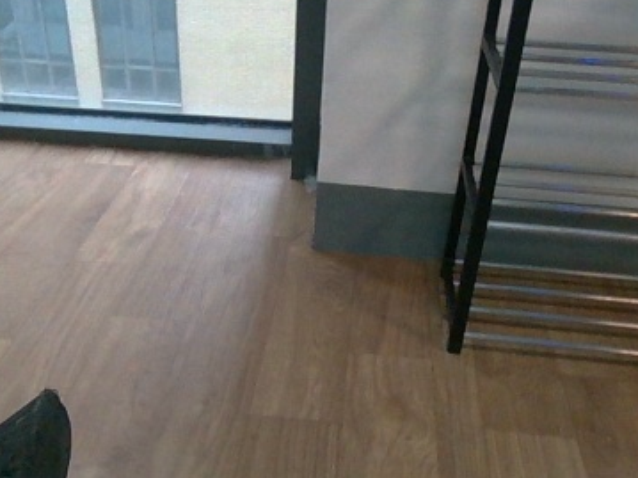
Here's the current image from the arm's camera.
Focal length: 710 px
- measured distance the surface at (64,258) to the surface at (175,157): 41.0 centimeters
- sensor-to-surface at (6,267) distance: 105.9 centimeters
- camera-to-surface at (13,475) distance: 8.0 centimeters
- camera range to the surface at (395,297): 102.4 centimeters
